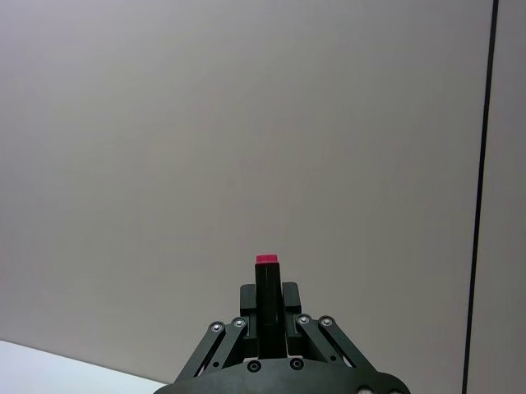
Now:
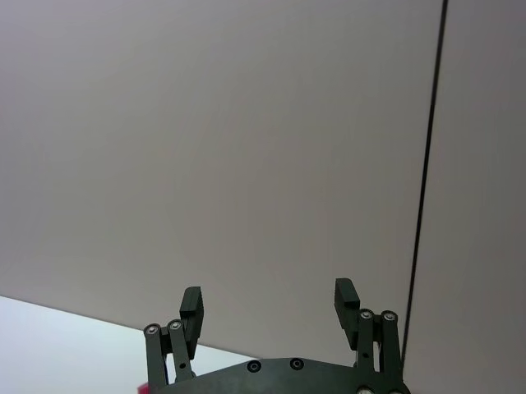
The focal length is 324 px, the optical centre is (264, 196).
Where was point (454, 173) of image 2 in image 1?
[473, 215]
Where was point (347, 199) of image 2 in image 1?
[364, 240]
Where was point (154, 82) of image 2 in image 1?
[168, 127]
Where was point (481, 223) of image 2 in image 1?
[503, 264]
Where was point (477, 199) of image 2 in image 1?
[497, 240]
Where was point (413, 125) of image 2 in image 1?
[429, 167]
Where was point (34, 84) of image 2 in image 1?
[50, 131]
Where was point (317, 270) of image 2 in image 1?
[336, 312]
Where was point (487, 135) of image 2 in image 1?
[505, 176]
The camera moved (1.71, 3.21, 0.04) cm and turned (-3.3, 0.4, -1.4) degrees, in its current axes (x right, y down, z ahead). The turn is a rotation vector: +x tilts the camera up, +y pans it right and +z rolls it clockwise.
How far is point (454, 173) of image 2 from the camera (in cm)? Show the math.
In image 1: (473, 215)
Lens distortion: small
Corrected for the turn = (473, 215) rotated by (3.3, -0.4, 1.4) degrees = (469, 201)
Parallax in y = 201 − 173 = 28 px
Pixels from centre = 201 − 196 = 5 px
Depth = (focal length × move down − pixels from centre × move ahead) / parallax = (324 × 3.21 − 5 × 0.04) / 28 = (1040.04 − 0.2) / 28 = 1039.84 / 28 = 37.1 cm
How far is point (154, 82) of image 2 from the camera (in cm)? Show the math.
In image 1: (168, 127)
Lens distortion: small
Corrected for the turn = (168, 127) rotated by (3.3, -0.4, 1.4) degrees = (166, 105)
Parallax in y = 105 − 82 = 23 px
Pixels from centre = 105 − 196 = -91 px
Depth = (focal length × move down − pixels from centre × move ahead) / parallax = (324 × 3.21 − (-91) × 0.04) / 23 = (1040.04 − (-3.64)) / 23 = 1043.68 / 23 = 45.4 cm
